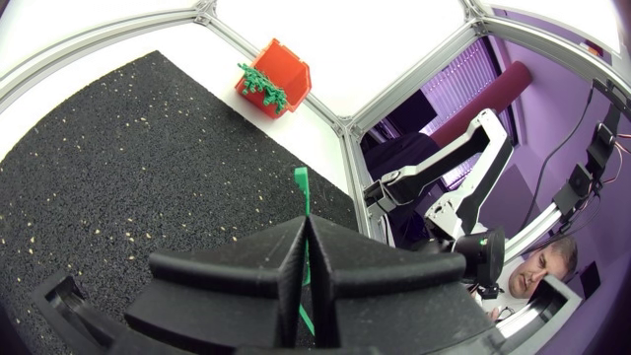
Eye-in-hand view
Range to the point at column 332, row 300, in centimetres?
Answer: 3.6
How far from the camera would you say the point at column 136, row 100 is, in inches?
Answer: 9.9
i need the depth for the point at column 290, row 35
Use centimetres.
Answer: 67.2
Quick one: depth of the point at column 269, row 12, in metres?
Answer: 0.622
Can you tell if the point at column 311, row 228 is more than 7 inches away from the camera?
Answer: no
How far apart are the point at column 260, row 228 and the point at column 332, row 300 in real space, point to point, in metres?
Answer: 0.282
